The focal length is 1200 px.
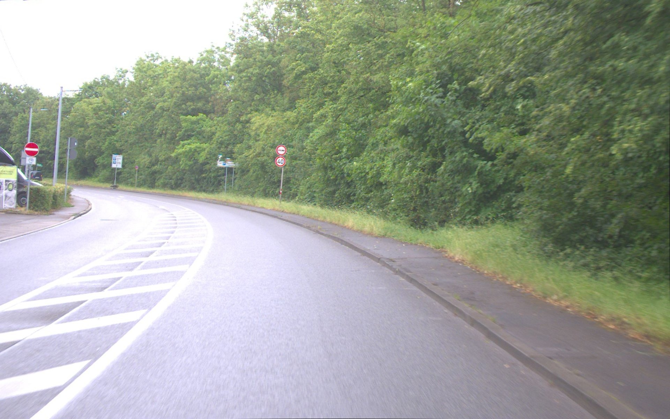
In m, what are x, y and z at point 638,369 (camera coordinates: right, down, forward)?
(2.53, 1.34, 9.87)

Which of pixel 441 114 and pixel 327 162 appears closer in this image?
pixel 441 114

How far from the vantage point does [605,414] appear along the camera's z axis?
7980 mm

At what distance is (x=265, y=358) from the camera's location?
10.8 meters

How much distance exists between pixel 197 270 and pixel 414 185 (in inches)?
644

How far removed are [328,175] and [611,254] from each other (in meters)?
40.2

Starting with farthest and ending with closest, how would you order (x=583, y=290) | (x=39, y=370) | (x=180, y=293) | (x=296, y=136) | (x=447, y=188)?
(x=296, y=136)
(x=447, y=188)
(x=180, y=293)
(x=583, y=290)
(x=39, y=370)

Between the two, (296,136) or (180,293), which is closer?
(180,293)

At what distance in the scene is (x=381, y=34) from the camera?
4898 centimetres

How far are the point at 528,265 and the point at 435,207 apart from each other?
62.1 feet

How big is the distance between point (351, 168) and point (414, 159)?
571 inches

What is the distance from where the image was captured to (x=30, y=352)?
10.9m

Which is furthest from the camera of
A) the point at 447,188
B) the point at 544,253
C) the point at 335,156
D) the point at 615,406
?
the point at 335,156

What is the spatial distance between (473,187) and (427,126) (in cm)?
344

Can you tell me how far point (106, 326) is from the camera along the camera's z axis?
13.1 metres

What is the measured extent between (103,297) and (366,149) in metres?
35.5

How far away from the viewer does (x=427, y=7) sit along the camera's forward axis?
163 ft

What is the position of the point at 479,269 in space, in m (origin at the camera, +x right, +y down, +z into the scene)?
(2.61, 1.13, 21.30)

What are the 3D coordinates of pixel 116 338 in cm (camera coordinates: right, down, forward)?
(-216, 133, 1196)

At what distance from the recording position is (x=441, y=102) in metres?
29.3

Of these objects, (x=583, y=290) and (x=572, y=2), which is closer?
(x=583, y=290)

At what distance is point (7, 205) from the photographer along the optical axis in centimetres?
4968

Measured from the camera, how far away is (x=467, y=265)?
22.4 meters
